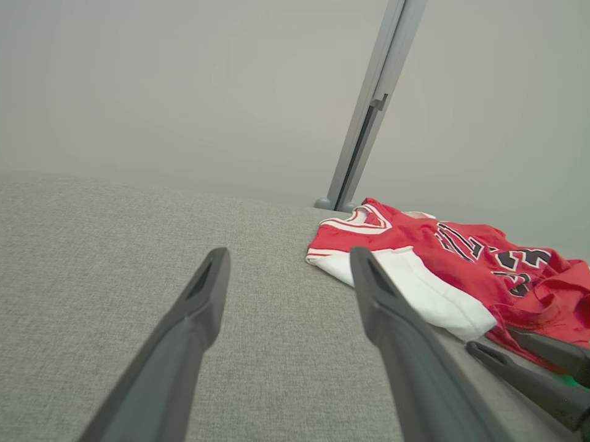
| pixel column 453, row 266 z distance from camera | 28.3 cm. |
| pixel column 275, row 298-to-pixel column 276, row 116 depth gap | 40.9 cm. |
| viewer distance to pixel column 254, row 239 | 30.8 cm. |
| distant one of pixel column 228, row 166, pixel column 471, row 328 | Pixel column 228, row 166. |
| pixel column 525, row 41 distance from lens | 60.6 cm. |
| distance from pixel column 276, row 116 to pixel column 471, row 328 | 54.5 cm. |
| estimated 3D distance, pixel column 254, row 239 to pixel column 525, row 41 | 71.0 cm. |
